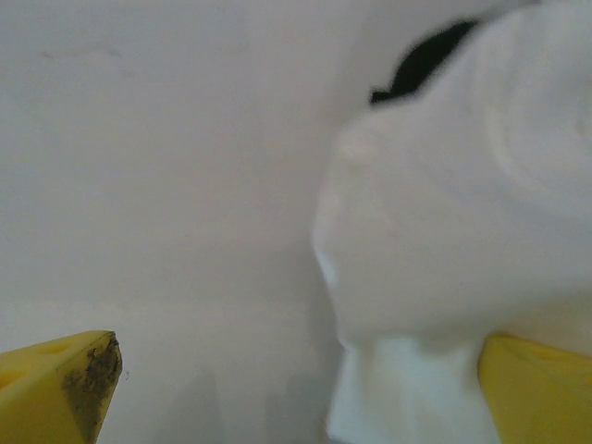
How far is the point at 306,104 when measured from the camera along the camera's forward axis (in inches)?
7.70

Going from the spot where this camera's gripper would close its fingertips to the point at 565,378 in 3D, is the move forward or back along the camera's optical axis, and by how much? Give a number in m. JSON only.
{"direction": "back", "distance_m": 0.025}

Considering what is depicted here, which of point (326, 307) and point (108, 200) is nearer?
point (326, 307)

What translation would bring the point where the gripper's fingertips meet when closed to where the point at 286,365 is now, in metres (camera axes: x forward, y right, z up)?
(0.042, -0.004, -0.020)

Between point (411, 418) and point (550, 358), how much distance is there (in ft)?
0.134

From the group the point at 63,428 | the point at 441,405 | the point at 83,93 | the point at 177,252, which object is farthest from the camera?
the point at 83,93

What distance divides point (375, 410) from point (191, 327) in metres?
0.077

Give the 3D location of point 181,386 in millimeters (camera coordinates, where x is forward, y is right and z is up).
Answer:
(133, -42, -61)

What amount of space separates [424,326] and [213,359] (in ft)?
0.262

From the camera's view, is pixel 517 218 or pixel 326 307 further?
pixel 326 307

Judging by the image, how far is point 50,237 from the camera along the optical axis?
0.162 metres

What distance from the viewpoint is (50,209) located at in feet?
0.555

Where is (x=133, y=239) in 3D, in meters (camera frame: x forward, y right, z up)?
(0.161, -0.072, -0.008)

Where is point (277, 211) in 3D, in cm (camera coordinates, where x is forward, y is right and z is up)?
(16.6, -0.7, 0.5)

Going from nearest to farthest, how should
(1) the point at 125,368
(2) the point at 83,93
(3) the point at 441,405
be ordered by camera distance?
(3) the point at 441,405 → (1) the point at 125,368 → (2) the point at 83,93

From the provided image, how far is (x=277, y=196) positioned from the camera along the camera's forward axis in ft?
0.556

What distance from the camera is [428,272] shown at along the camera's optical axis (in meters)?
0.103

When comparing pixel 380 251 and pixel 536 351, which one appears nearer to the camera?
pixel 536 351

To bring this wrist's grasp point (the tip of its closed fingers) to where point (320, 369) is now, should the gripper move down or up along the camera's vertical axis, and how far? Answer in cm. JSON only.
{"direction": "down", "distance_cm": 2.1}

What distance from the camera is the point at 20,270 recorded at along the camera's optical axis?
6.12 inches

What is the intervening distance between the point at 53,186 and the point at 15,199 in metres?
0.018

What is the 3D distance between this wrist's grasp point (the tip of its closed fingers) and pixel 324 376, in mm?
48

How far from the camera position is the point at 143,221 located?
0.542 ft

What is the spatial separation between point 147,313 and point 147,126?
0.100 m

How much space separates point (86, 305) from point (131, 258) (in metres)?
0.025

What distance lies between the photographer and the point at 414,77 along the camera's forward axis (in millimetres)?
168

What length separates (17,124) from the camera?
0.193 m
